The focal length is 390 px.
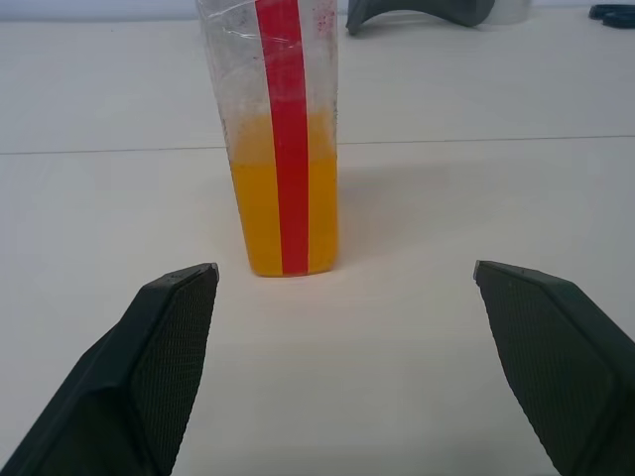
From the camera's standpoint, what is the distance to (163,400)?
0.219ft

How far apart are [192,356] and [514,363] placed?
0.227ft

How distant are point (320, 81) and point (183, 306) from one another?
88mm

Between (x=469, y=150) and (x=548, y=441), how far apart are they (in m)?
0.229

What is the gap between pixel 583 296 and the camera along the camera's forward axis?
0.073 m

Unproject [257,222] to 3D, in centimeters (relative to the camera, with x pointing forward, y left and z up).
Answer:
(16.2, 2.5, 0.7)

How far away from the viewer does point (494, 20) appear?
497 millimetres

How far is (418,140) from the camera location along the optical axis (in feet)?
0.922

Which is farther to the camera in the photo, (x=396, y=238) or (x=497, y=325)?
(x=396, y=238)

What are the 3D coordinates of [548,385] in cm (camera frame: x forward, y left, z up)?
(7.2, -4.3, -2.7)

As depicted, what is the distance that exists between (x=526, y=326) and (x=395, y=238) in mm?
125

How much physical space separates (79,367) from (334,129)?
0.370 feet

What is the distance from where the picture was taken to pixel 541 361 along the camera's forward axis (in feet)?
0.245

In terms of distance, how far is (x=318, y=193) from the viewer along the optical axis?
0.511 feet

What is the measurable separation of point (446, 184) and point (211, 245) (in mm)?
143

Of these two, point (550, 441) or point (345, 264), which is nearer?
point (550, 441)

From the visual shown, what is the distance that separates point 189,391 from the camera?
78 mm

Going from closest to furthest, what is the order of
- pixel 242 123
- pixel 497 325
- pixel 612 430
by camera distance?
pixel 612 430 < pixel 497 325 < pixel 242 123

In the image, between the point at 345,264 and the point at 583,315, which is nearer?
the point at 583,315

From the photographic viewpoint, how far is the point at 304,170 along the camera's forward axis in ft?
0.484

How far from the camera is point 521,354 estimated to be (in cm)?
8.1

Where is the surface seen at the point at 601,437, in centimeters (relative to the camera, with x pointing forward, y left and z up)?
(6.1, -4.5, -3.1)

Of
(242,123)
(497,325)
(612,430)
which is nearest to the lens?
(612,430)
